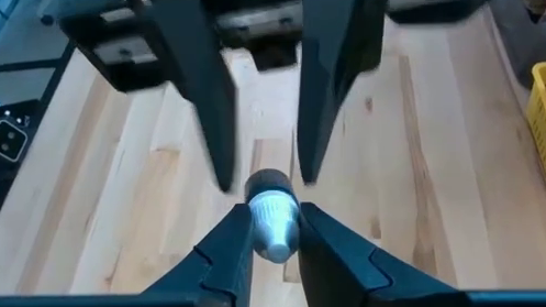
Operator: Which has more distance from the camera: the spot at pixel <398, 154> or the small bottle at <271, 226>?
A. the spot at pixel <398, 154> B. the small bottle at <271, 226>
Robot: A
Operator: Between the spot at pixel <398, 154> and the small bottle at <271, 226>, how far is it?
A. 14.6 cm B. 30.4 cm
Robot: B
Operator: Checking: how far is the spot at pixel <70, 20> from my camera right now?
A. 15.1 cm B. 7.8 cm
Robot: A
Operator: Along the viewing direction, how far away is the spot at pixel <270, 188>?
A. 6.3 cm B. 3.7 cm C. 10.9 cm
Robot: C
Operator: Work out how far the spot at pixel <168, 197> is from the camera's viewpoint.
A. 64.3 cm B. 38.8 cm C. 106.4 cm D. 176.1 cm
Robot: B
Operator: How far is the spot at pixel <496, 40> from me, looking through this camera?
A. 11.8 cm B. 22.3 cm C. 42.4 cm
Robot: C
